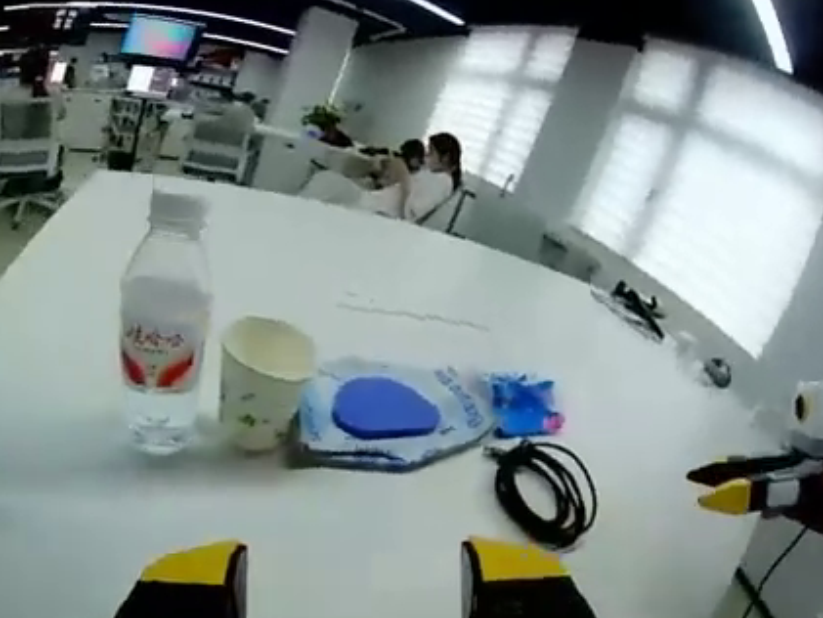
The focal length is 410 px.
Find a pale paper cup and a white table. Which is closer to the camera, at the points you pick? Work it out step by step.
Pale paper cup: at (264, 378), depth ≈ 25.1 cm
White table: at (67, 484), depth ≈ 21.6 cm
Comparison: 21.6 < 25.1
Closer to the camera: white table
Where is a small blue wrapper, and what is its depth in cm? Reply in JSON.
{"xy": [520, 403], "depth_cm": 47.5}
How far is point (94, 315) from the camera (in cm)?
36.4
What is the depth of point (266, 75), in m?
5.506
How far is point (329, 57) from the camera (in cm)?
487.9
